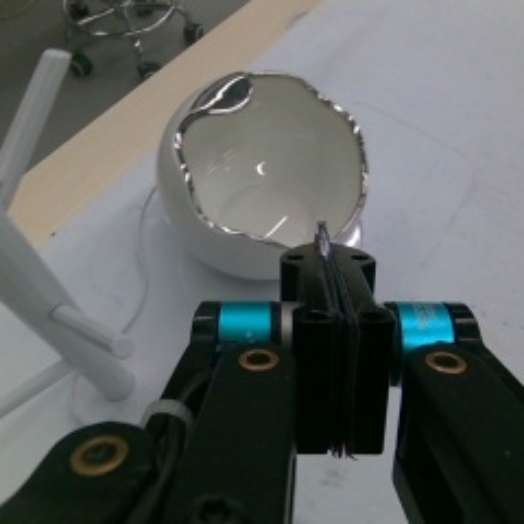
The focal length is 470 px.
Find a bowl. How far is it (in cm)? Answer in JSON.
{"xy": [263, 162], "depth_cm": 34.5}
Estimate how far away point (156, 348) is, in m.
0.30
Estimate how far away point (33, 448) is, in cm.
27.5
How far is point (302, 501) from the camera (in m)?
0.27
